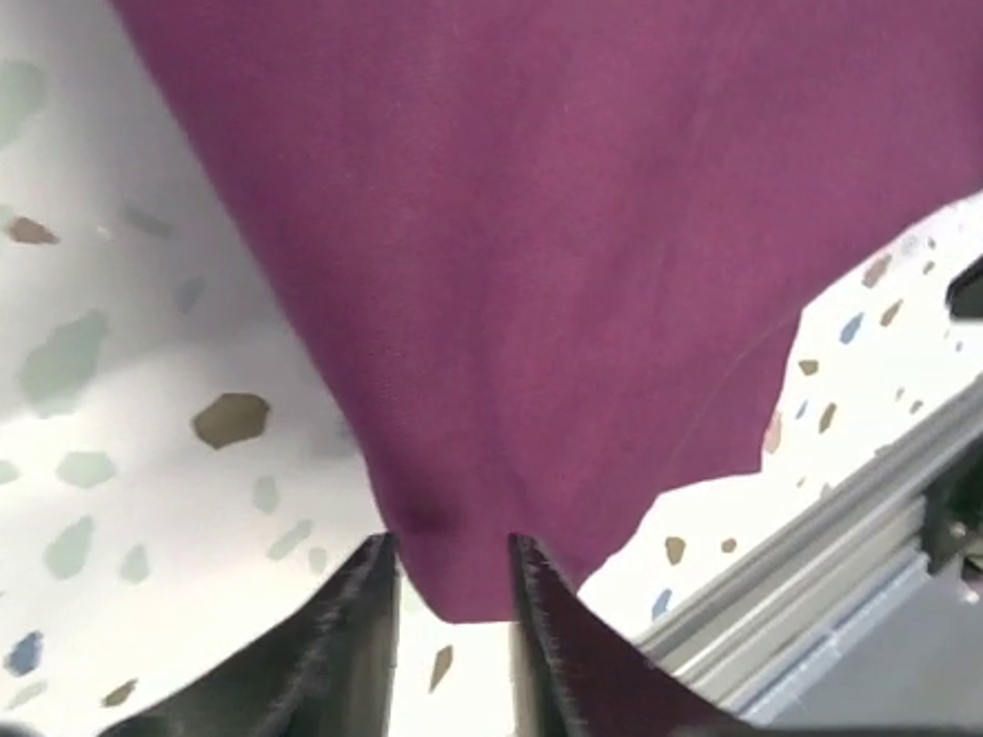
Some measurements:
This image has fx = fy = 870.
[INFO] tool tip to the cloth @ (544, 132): 8 cm
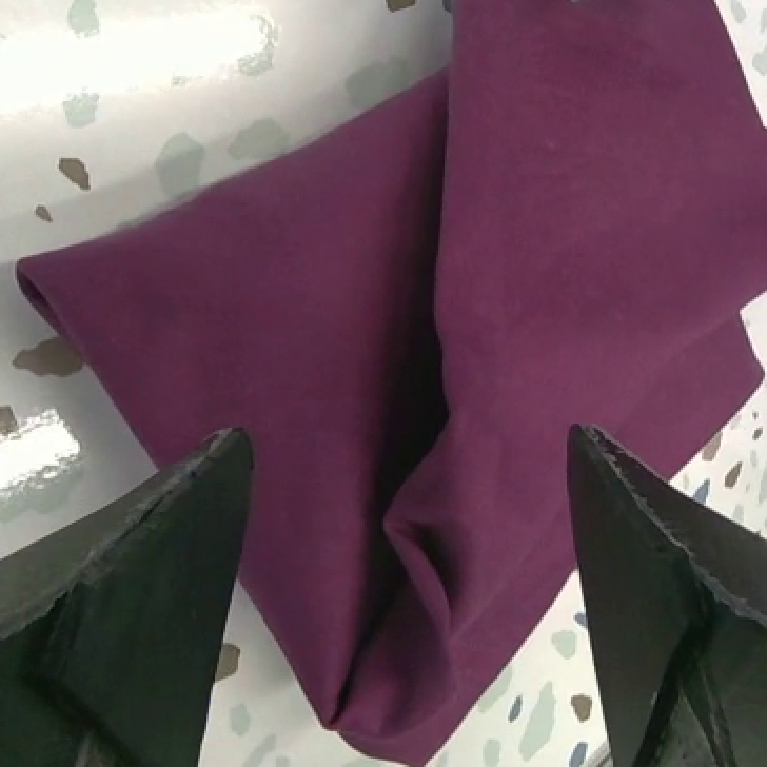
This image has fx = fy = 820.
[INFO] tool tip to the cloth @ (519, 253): 11 cm
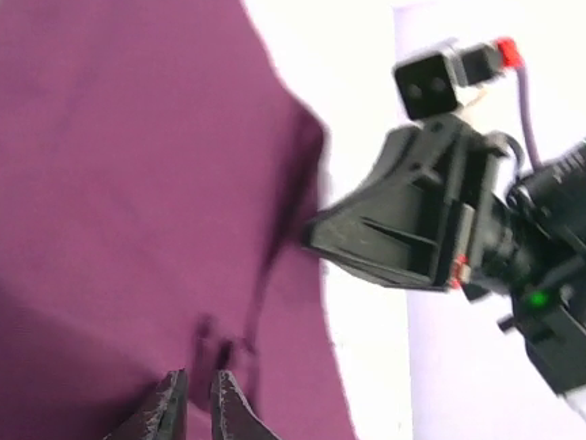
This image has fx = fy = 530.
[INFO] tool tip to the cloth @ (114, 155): 8 cm
